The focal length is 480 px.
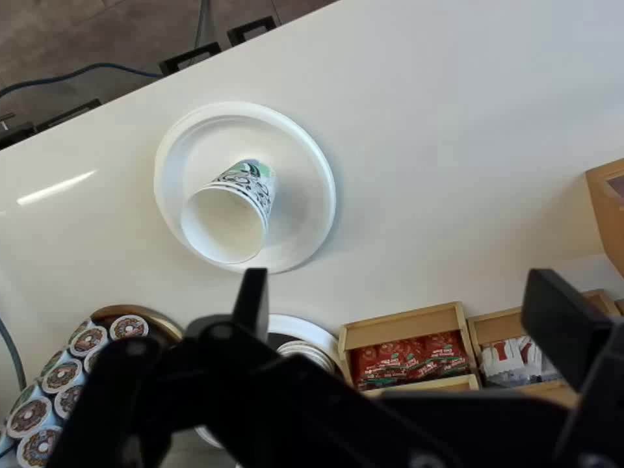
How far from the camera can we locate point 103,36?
4.533ft

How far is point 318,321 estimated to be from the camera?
2.186 feet

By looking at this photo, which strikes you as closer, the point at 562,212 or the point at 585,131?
the point at 585,131

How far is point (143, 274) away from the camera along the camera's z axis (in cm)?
68.0

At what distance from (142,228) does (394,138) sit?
35.6 cm

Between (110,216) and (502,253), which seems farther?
(110,216)

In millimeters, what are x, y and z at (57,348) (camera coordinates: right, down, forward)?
(-418, 189, 777)

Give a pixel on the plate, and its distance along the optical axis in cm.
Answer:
(303, 215), 59.4 cm

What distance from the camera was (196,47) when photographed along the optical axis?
1353mm

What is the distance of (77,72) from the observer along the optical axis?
1.41 m

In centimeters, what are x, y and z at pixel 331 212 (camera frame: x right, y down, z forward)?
(2.3, -2.5, 57.4)

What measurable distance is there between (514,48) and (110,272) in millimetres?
586

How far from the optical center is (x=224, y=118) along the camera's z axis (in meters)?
0.54

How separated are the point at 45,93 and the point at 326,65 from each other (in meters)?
1.31

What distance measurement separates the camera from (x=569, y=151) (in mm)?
510

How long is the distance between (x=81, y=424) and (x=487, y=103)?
50.1 cm

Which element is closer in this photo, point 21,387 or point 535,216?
point 535,216

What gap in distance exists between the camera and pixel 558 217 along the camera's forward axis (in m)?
0.55
